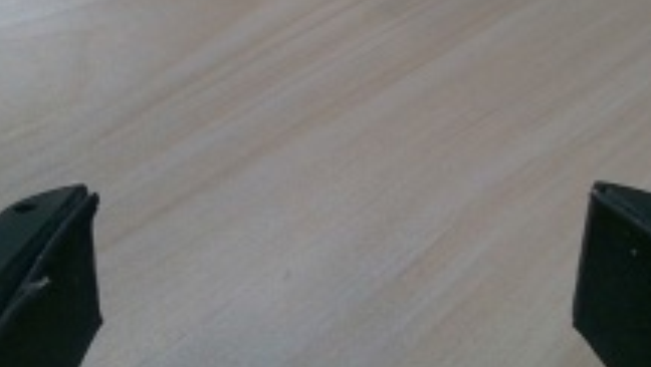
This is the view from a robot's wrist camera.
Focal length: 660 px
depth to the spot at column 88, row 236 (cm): 8.8
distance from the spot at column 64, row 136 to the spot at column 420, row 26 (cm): 11.9
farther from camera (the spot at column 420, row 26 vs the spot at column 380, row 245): spot at column 420, row 26
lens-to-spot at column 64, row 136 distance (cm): 16.1
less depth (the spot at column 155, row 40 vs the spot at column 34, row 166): spot at column 34, row 166
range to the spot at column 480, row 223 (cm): 17.3
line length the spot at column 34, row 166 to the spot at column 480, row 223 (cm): 11.3
